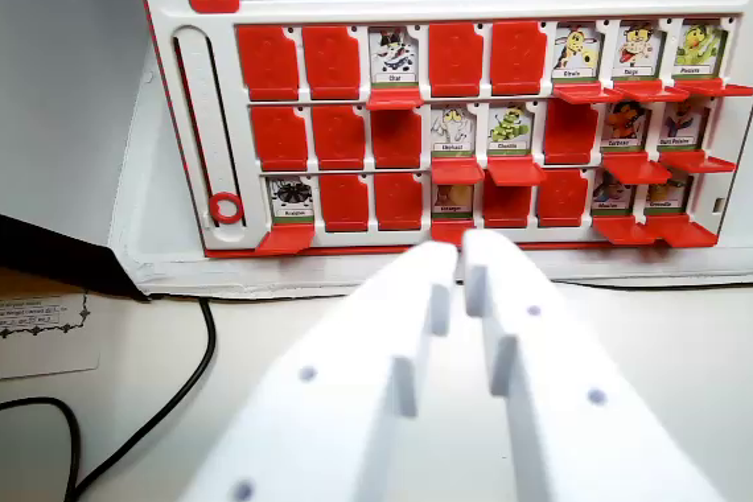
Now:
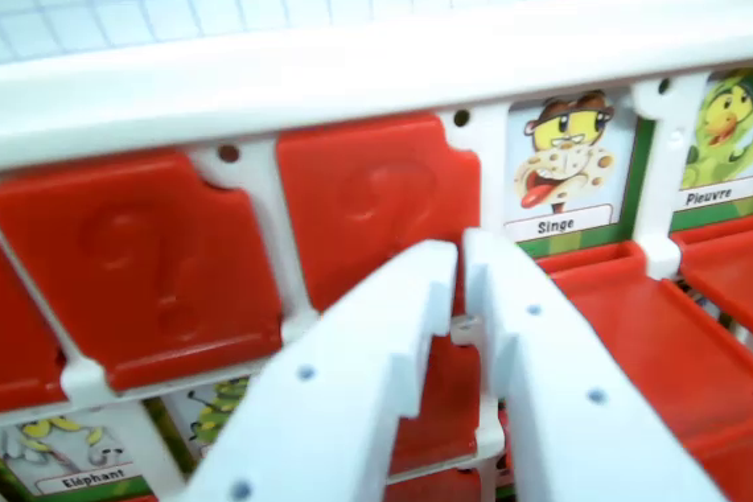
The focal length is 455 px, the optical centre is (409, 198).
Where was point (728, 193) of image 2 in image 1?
[698, 70]
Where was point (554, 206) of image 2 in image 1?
[631, 63]
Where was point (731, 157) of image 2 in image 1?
[697, 55]
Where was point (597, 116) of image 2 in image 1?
[648, 32]
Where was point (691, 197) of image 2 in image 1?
[682, 69]
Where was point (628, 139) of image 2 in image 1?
[658, 42]
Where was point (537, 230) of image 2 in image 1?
[624, 72]
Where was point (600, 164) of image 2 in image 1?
[648, 50]
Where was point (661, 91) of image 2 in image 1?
[668, 23]
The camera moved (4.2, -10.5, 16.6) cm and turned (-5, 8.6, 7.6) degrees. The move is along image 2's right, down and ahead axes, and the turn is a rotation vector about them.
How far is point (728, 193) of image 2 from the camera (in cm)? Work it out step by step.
Match in image 1: (698, 70)
Lens distortion: small
Without the rotation = (698, 70) rotated by (5, -8.6, -7.6) degrees = (597, 6)
Shift in y = 6 - 193 = -187 px
Pixels from centre = 6 - 198 = -192 px
Depth = (focal length · move down - pixels from centre · move ahead) / shift = (455 · (-10.5) - (-192) · 16.6) / (-187) = (-4777.5 - (-3187.2)) / (-187) = -1590.3 / (-187) = 8.5 cm
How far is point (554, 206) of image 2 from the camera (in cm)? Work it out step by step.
Match in image 1: (631, 63)
Lens distortion: small
Without the rotation = (631, 63) rotated by (5, -8.6, -7.6) degrees = (536, 4)
Shift in y = 4 - 206 = -202 px
Pixels from centre = 4 - 198 = -194 px
Depth = (focal length · move down - pixels from centre · move ahead) / shift = (455 · (-10.5) - (-194) · 16.6) / (-202) = (-4777.5 - (-3220.4)) / (-202) = -1557.1 / (-202) = 7.7 cm
